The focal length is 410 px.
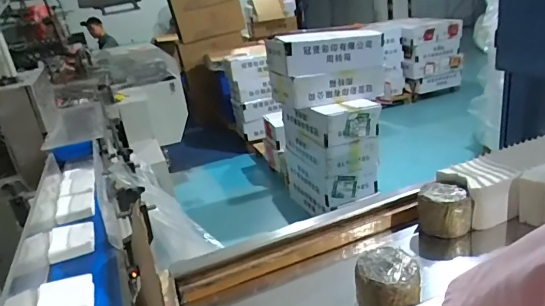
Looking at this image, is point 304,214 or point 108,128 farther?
point 304,214

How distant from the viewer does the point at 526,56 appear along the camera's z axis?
114.7 centimetres

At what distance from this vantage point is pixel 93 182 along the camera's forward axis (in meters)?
1.249

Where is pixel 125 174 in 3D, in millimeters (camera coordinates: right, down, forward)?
(-432, 63, 1220)

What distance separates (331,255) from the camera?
2.515ft

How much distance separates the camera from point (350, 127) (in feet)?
7.576

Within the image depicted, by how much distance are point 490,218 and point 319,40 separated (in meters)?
1.650

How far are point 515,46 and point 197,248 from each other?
1.150 m

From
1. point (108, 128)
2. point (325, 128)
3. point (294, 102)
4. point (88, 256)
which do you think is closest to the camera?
point (88, 256)

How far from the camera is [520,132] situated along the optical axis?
140.9cm

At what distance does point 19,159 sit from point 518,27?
1.735 metres

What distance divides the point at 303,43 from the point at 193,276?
174.8 cm

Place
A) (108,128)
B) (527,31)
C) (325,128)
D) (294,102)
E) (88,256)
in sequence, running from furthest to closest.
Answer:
(294,102) → (325,128) → (108,128) → (527,31) → (88,256)

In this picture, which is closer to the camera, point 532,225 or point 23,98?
point 532,225

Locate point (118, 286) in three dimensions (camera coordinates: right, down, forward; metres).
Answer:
(-0.307, 0.266, 0.826)

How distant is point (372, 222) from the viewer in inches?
31.32

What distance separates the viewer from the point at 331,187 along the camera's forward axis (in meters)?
2.449

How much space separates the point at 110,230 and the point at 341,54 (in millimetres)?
1738

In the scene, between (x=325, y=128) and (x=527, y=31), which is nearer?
(x=527, y=31)

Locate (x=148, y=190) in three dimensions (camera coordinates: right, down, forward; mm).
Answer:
(-383, 116, 1279)

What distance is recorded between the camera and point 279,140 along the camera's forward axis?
295.8 centimetres

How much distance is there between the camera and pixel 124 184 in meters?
1.218

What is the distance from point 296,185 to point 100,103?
129.4 centimetres
